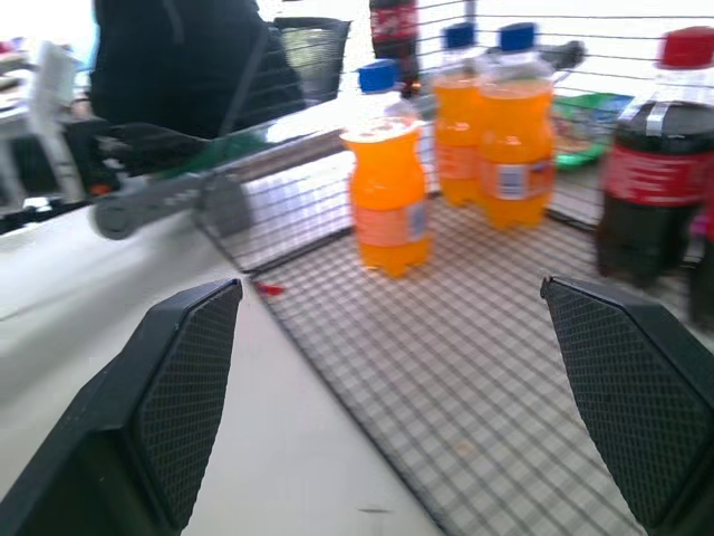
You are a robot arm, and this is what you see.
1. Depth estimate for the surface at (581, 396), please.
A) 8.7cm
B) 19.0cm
A
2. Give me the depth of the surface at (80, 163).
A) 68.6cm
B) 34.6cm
B
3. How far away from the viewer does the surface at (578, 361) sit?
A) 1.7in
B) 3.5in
B
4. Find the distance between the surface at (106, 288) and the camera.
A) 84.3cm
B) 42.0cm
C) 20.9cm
B
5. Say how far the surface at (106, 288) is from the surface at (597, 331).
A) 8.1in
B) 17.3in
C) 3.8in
B
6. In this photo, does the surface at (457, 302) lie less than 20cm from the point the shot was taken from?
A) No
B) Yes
A
